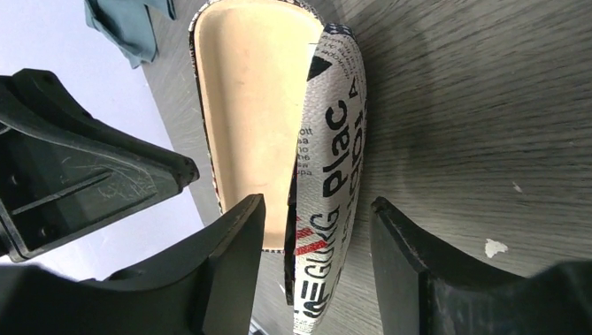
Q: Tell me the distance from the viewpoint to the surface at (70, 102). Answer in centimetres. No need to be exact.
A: 23 cm
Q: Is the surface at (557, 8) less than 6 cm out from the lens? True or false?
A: False
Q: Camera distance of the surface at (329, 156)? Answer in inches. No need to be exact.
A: 5 in
